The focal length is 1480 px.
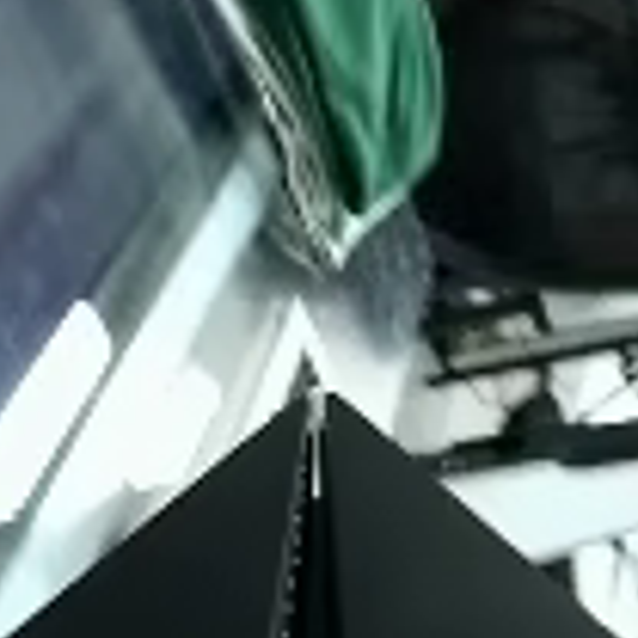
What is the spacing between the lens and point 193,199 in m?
0.885

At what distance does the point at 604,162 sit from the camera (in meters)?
1.714

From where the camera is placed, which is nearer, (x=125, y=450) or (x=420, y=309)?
(x=125, y=450)

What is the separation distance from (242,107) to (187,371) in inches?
8.95

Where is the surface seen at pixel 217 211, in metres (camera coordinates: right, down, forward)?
(-0.062, -0.066, 0.897)

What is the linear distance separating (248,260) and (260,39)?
0.472ft

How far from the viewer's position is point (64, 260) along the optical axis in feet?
2.424

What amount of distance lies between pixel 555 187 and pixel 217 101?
2.871ft

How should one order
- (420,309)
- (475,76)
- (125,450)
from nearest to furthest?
1. (125,450)
2. (420,309)
3. (475,76)

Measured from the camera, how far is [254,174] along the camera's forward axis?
963 mm

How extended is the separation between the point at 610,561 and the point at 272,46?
1021mm

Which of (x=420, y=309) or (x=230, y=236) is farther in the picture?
(x=420, y=309)

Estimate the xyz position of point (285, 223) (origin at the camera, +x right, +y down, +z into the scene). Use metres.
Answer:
(-0.023, -0.066, 1.014)

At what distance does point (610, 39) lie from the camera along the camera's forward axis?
166.3 cm

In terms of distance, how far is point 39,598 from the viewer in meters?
0.644

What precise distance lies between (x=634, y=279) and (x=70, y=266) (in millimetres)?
1125

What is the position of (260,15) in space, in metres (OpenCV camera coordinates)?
(-0.038, -0.197, 0.944)

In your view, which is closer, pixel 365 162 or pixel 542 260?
pixel 365 162

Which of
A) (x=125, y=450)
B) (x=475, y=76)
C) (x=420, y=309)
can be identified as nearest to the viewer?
(x=125, y=450)

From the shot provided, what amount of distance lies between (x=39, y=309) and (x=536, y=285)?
46.46 inches

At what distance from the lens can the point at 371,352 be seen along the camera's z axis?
3.702 feet

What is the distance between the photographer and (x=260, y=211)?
0.961 metres

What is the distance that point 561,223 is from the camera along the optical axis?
1772mm
